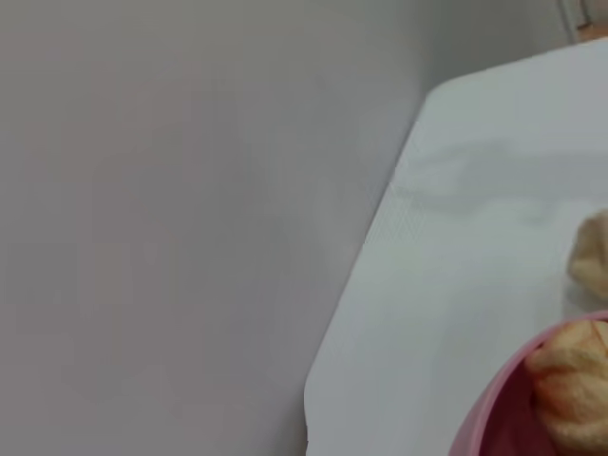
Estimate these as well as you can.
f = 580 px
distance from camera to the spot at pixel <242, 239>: 14.9 in.
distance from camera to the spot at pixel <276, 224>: 16.0 in.
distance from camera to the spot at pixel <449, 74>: 25.3 in.
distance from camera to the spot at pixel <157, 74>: 13.0 in.
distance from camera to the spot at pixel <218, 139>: 14.4 in.
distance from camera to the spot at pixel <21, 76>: 10.6 in.
